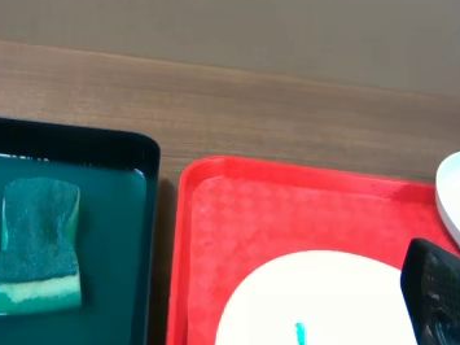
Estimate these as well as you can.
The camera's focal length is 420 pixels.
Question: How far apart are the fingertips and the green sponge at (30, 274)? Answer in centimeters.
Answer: 18.5 cm

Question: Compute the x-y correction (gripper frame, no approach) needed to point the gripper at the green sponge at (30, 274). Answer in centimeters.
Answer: left 9.4 cm; down 11.8 cm

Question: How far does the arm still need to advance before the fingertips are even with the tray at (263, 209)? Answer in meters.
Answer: 0.220 m

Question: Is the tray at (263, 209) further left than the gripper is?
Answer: nope

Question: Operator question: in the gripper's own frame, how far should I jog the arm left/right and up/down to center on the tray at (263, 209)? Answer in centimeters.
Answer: right 6.0 cm; down 16.2 cm

